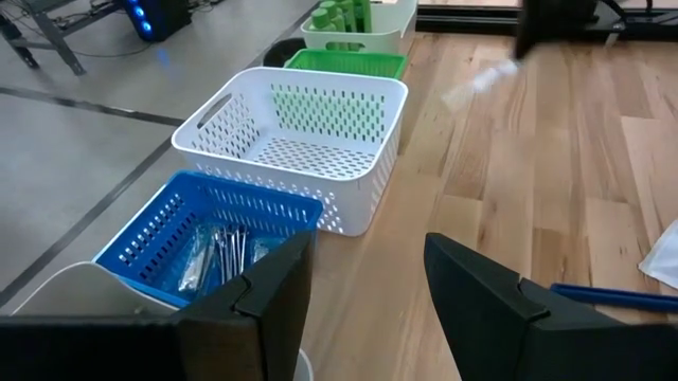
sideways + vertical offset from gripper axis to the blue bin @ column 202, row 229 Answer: Left by 147 mm; down by 93 mm.
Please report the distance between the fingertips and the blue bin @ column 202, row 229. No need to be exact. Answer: About 272 mm.
